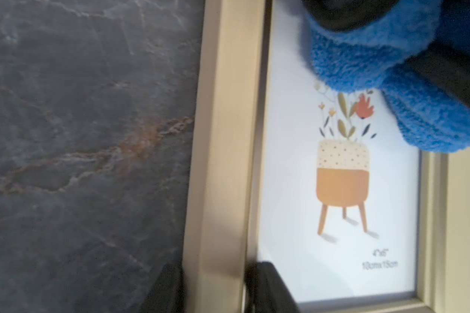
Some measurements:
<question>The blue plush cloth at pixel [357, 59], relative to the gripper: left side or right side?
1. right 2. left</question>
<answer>1. right</answer>
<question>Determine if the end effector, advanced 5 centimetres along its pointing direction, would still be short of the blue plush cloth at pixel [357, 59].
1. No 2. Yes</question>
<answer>1. No</answer>
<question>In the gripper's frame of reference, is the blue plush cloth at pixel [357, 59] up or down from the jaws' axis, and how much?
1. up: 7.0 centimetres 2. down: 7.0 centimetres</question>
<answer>1. up: 7.0 centimetres</answer>
